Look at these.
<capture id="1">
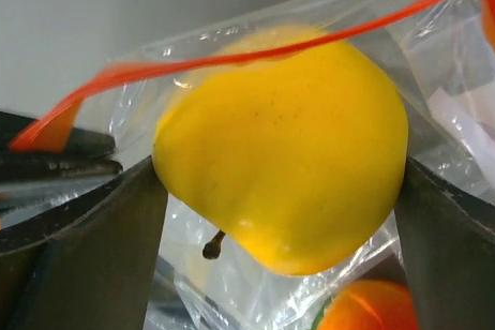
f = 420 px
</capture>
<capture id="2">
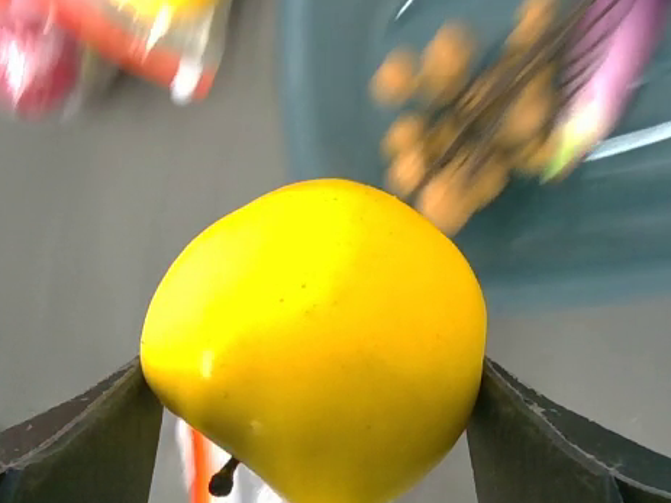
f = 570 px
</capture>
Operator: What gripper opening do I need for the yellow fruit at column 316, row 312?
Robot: 7.1 cm, roughly.
